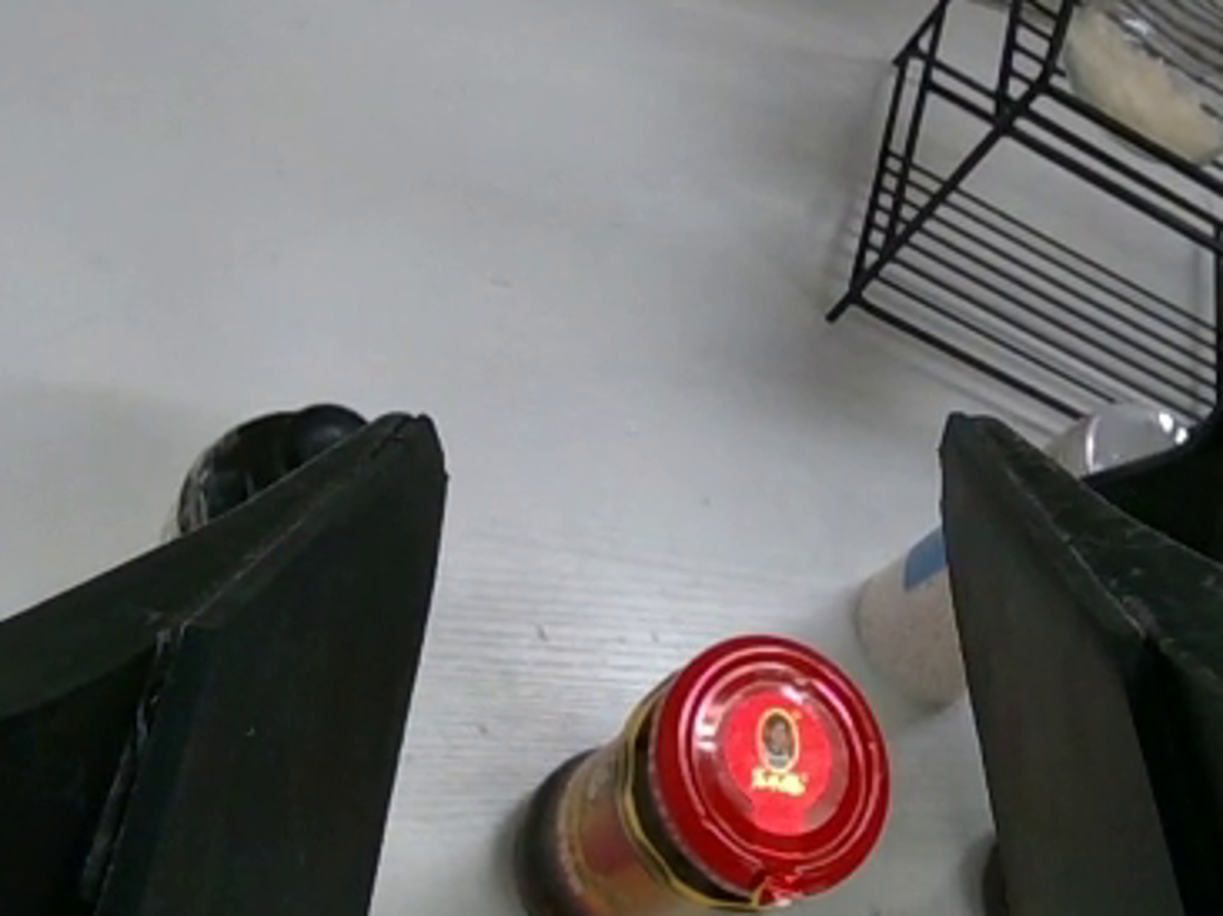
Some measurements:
* **the red-lidded jar at (736, 804) z distance from camera:** 12.5 inches
* **the red-lidded jar at (736, 804) width (real):** 2.2 inches
